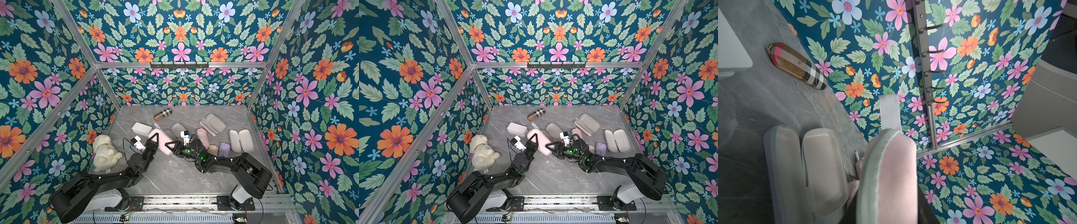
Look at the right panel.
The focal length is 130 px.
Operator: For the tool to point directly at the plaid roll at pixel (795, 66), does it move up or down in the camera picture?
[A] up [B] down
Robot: A
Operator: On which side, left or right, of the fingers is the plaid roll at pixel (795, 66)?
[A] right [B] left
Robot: B
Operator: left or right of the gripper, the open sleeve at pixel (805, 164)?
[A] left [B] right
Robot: A
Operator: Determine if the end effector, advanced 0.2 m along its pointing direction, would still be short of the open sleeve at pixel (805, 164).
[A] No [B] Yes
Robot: A
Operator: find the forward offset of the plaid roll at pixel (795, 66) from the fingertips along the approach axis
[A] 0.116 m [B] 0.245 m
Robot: B
